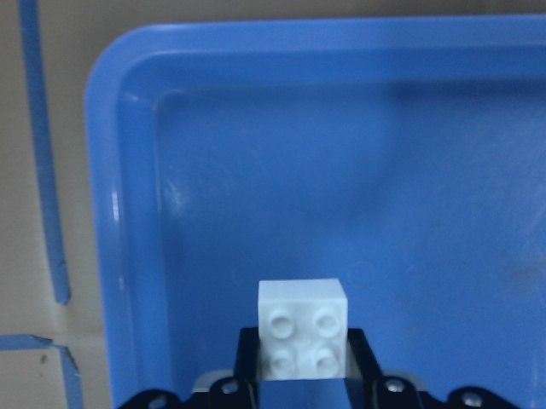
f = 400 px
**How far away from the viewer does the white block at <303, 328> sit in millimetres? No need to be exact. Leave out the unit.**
141

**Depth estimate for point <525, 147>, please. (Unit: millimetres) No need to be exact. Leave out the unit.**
209

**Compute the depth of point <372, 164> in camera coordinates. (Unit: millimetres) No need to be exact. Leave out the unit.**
208

